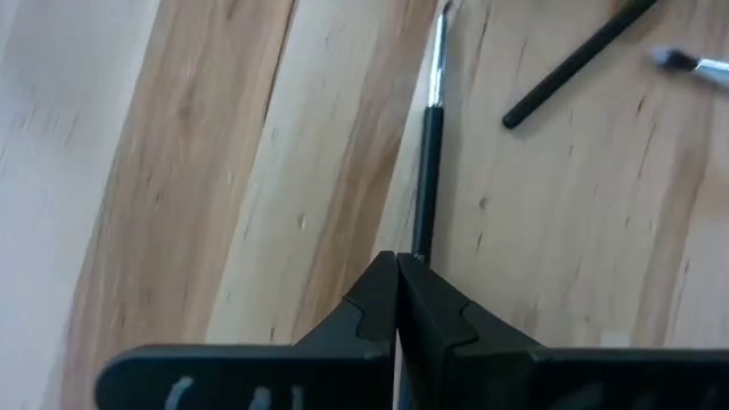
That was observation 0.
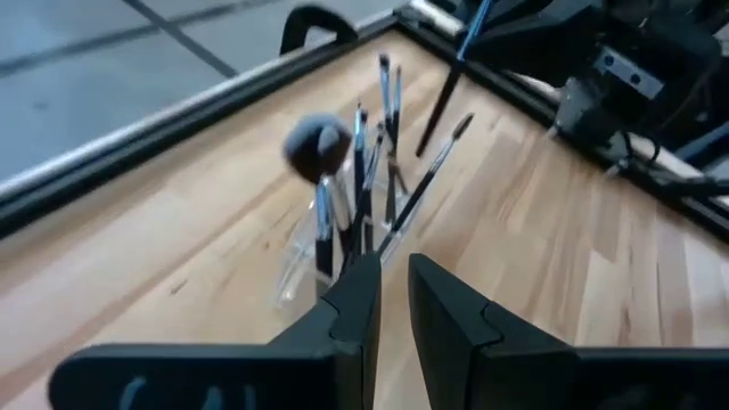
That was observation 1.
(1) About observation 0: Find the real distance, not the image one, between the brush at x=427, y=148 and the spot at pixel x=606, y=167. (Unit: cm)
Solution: 5.9 cm
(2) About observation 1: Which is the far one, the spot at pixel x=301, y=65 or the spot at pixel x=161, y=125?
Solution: the spot at pixel x=301, y=65
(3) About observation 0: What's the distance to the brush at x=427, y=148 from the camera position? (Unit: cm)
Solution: 11.7 cm
